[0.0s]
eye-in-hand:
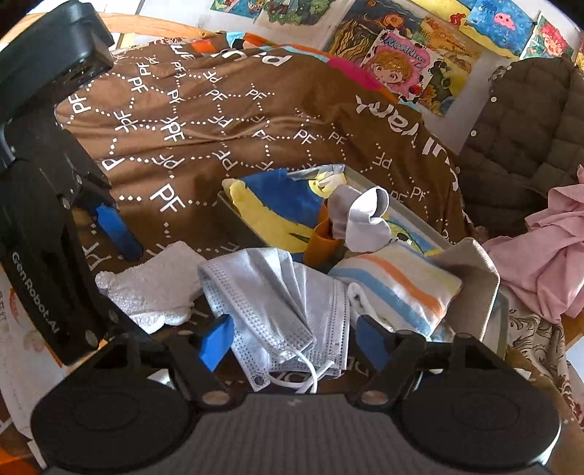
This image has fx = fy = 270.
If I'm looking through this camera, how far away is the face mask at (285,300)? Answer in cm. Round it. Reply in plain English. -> It's about 16 centimetres away.
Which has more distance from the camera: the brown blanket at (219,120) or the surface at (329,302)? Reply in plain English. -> the brown blanket at (219,120)
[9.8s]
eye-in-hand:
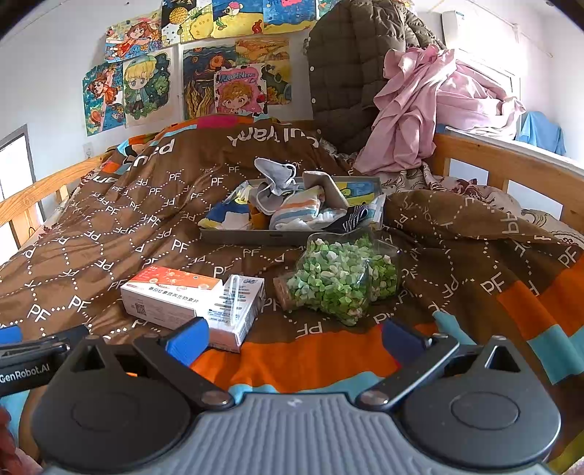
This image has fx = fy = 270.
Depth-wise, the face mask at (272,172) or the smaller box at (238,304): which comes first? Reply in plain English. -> The smaller box, I think.
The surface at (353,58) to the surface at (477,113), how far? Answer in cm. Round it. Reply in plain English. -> I'd say 49 centimetres.
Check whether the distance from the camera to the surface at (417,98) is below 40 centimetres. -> No
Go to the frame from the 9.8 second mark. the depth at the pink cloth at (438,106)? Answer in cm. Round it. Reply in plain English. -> Roughly 55 centimetres.
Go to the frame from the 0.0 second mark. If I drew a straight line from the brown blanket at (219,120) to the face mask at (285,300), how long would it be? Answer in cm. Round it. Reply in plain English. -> They're about 35 centimetres apart.
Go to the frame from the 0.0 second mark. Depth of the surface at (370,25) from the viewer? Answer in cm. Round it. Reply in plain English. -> Approximately 72 centimetres.
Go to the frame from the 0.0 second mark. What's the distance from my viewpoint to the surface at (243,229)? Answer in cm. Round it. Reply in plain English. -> That's 26 centimetres.
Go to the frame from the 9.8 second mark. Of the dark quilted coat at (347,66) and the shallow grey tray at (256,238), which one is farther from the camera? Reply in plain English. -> I think the dark quilted coat.
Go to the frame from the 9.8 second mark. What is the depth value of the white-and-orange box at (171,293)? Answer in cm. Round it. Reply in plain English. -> The camera is 32 centimetres from the white-and-orange box at (171,293).
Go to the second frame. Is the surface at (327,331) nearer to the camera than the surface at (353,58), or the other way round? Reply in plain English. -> Pretty sure it's the surface at (327,331).
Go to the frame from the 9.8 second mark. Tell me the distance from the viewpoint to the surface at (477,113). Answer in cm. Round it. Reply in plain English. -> Looks like 51 centimetres.
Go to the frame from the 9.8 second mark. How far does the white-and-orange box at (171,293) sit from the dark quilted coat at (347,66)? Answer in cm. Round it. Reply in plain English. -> They're about 93 centimetres apart.
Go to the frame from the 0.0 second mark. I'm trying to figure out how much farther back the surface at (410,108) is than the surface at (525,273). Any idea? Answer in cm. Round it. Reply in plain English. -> Roughly 21 centimetres.
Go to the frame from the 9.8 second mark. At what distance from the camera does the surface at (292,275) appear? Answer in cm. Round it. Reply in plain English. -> Maybe 36 centimetres.
